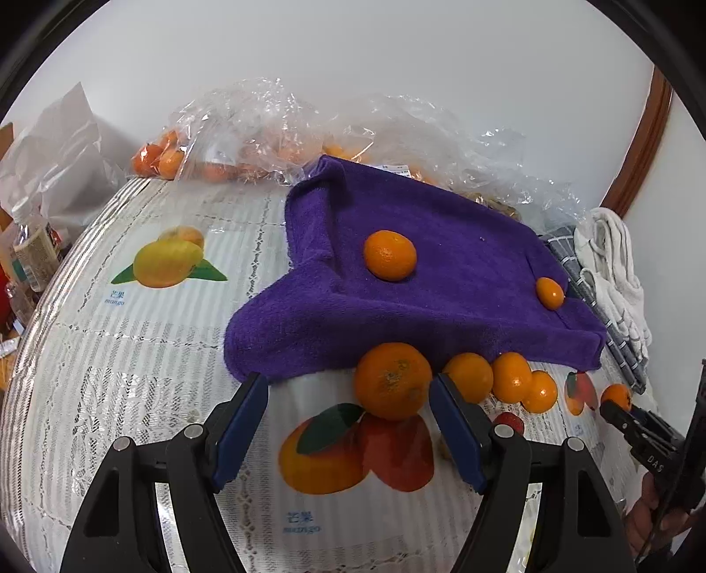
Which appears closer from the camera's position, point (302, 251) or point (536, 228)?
point (302, 251)

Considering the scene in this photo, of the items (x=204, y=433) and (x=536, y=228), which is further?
(x=536, y=228)

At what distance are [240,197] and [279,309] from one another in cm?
16.4

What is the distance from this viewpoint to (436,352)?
0.15m

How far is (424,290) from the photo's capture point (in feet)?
0.68

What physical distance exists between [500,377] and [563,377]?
123 millimetres

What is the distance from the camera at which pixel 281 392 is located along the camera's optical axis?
13.2 cm

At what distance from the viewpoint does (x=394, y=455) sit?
12.5 cm

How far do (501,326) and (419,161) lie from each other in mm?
253

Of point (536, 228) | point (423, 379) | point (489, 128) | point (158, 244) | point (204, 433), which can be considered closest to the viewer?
point (204, 433)

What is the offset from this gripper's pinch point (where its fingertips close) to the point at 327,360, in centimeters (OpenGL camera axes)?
(-1.1, 0.5, -1.4)

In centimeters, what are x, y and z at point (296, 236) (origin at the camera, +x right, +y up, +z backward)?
(-3.8, 5.0, -18.9)

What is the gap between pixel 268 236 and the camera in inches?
8.11

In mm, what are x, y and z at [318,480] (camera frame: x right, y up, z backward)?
(-14, -81, -108)

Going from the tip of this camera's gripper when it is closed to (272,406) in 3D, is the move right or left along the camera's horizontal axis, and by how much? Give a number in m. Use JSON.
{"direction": "left", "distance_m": 0.038}

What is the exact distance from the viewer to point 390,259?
7.35 inches

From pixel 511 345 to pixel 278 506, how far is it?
17.9 centimetres

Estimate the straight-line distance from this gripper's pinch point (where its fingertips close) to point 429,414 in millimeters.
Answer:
58

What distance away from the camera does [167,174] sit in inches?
8.67

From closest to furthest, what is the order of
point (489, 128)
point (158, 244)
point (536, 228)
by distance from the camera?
point (158, 244) → point (489, 128) → point (536, 228)

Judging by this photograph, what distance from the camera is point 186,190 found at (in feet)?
0.72

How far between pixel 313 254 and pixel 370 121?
250 millimetres

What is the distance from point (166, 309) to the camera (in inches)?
5.49

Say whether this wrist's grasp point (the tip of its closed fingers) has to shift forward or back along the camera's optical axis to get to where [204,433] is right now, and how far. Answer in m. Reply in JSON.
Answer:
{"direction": "back", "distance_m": 0.062}

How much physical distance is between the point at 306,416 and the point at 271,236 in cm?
14.2

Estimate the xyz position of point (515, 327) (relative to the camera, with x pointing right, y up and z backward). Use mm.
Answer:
(116, -15, -163)

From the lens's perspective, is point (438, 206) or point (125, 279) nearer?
point (125, 279)
